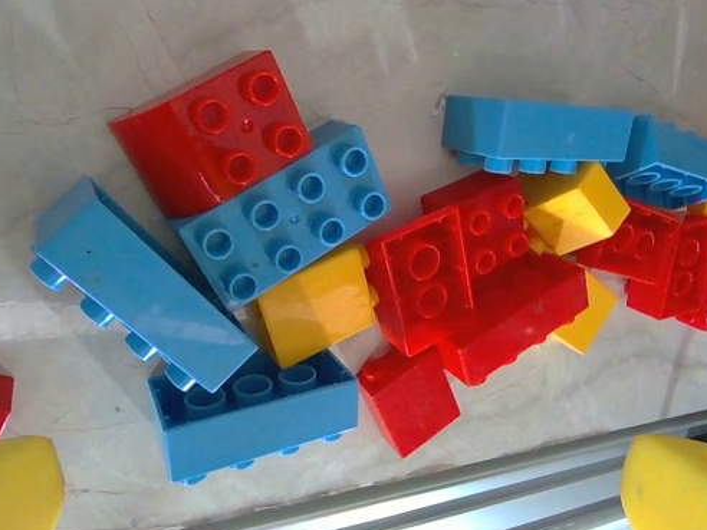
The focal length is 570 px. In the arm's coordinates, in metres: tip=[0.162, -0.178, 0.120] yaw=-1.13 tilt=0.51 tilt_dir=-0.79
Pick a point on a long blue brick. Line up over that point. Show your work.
Long blue brick: at (298, 214)
Spot straight below the gripper: (211, 312)
Error right in the picture ~ 0.032 m
Error up in the picture ~ 0.021 m
Picture right, in the arm's axes = (cos(yaw), sin(yaw)) = (cos(-1.13), sin(-1.13)) = (0.427, -0.904)
Picture up, in the arm's axes = (-sin(yaw), cos(yaw)) = (0.904, 0.427)
Move = error right * picture right + error up * picture up = 0.032 * (0.427, -0.904) + 0.021 * (0.904, 0.427) = (0.033, -0.020) m
Target = tip + move = (0.162, -0.178) + (0.033, -0.020) = (0.195, -0.198) m
Length of the move = sqrt(0.033**2 + (-0.020)**2) = 0.039 m
Lined up before moving (within 0.02 m)? 0.039 >= 0.02, so no
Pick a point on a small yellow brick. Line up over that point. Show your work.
Small yellow brick: at (579, 208)
Spot straight below the gripper: (211, 312)
Error right in the picture ~ 0.144 m
Error up in the picture ~ 0.014 m
Picture right, in the arm's axes = (cos(yaw), sin(yaw)) = (cos(-1.13), sin(-1.13)) = (0.427, -0.904)
Picture up, in the arm's axes = (-sin(yaw), cos(yaw)) = (0.904, 0.427)
Move = error right * picture right + error up * picture up = 0.144 * (0.427, -0.904) + 0.014 * (0.904, 0.427) = (0.074, -0.124) m
Target = tip + move = (0.162, -0.178) + (0.074, -0.124) = (0.236, -0.302) m
Length of the move = sqrt(0.074**2 + (-0.124)**2) = 0.144 m
Lined up before moving (within 0.02 m)? 0.144 >= 0.02, so no
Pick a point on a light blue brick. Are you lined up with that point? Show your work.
Light blue brick: at (676, 168)
Spot straight below the gripper: (211, 312)
Error right in the picture ~ 0.186 m
Error up in the picture ~ 0.027 m
Picture right, in the arm's axes = (cos(yaw), sin(yaw)) = (cos(-1.13), sin(-1.13)) = (0.427, -0.904)
Picture up, in the arm's axes = (-sin(yaw), cos(yaw)) = (0.904, 0.427)
Move = error right * picture right + error up * picture up = 0.186 * (0.427, -0.904) + 0.027 * (0.904, 0.427) = (0.104, -0.157) m
Target = tip + move = (0.162, -0.178) + (0.104, -0.157) = (0.266, -0.335) m
Length of the move = sqrt(0.104**2 + (-0.157)**2) = 0.188 m
Lined up (within 0.02 m)? 0.188 >= 0.02, so no
